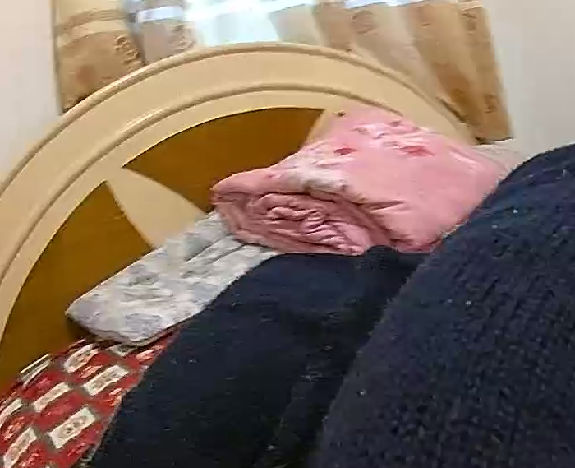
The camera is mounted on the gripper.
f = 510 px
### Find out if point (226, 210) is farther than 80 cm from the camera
yes

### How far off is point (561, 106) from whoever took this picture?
about 188.3 cm

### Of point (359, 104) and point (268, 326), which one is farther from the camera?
point (359, 104)

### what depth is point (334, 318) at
about 18.9 cm

